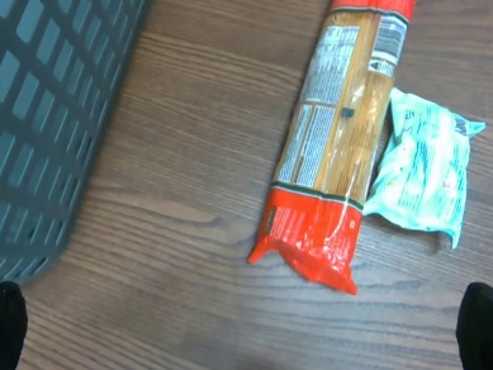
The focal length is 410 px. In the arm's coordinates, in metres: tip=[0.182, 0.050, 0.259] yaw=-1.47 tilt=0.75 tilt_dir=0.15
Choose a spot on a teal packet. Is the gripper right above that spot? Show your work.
Teal packet: pixel (417, 197)
Where the gripper would land: (246, 292)
Gap right in the picture ≈ 0.139 m
Gap up in the picture ≈ 0.075 m
Picture right, in the arm's axes = (cos(yaw), sin(yaw)) = (cos(-1.47), sin(-1.47)) = (0.101, -0.995)
Picture up, in the arm's axes = (-sin(yaw), cos(yaw)) = (0.995, 0.101)
Move = gap right × picture right + gap up × picture up = 0.139 × (0.101, -0.995) + 0.075 × (0.995, 0.101) = (0.089, -0.131) m
New position = tip + move = (0.182, 0.050) + (0.089, -0.131) = (0.271, -0.081) m
Distance to move = √(0.089² + (-0.131)²) = 0.158 m
Lined up (within 0.02 m)? 0.158 ≥ 0.02, so no
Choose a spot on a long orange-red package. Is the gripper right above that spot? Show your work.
Long orange-red package: pixel (313, 209)
Where the gripper would land: (246, 292)
Gap right in the picture ≈ 0.054 m
Gap up in the picture ≈ 0.064 m
Picture right, in the arm's axes = (cos(yaw), sin(yaw)) = (cos(-1.47), sin(-1.47)) = (0.101, -0.995)
Picture up, in the arm's axes = (-sin(yaw), cos(yaw)) = (0.995, 0.101)
Move = gap right × picture right + gap up × picture up = 0.054 × (0.101, -0.995) + 0.064 × (0.995, 0.101) = (0.069, -0.047) m
New position = tip + move = (0.182, 0.050) + (0.069, -0.047) = (0.251, 0.003) m
Distance to move = √(0.069² + (-0.047)²) = 0.083 m
Lined up (within 0.02 m)? 0.083 ≥ 0.02, so no
